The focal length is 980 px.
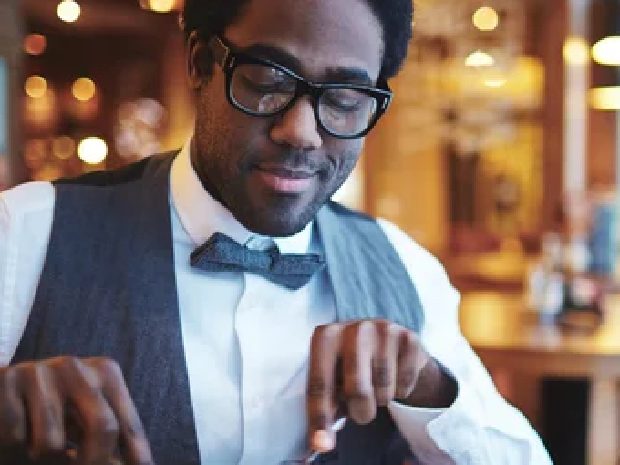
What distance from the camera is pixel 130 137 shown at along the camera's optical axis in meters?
11.1

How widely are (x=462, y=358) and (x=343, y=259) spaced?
0.26m

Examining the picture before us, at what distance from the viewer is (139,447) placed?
989mm

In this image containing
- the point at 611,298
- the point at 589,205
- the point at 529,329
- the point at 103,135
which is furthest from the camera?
the point at 103,135

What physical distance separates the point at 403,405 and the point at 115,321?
0.42 m

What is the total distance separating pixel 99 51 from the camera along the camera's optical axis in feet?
37.4

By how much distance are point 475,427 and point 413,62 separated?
18.5ft

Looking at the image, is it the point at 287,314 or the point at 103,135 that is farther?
the point at 103,135

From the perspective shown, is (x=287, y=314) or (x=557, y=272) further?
(x=557, y=272)

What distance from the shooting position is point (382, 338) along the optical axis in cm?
119

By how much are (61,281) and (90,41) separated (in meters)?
10.5

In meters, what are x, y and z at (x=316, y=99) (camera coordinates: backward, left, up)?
(-1.35, -0.01, 0.18)

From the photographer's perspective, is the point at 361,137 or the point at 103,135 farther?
the point at 103,135

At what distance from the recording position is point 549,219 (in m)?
7.00

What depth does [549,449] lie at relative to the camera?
11.2 ft

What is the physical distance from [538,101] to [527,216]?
84 cm

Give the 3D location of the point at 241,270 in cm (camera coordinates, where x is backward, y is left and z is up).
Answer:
(-148, 10, -6)

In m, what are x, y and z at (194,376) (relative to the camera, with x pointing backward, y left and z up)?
(-1.41, 0.16, -0.21)

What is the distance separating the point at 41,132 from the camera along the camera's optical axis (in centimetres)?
1092

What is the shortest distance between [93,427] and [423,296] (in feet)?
2.69

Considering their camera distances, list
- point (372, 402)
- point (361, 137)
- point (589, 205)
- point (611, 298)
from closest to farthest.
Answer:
point (372, 402) → point (361, 137) → point (611, 298) → point (589, 205)

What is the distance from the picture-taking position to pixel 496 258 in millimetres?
5375

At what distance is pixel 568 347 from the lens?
2.66 m
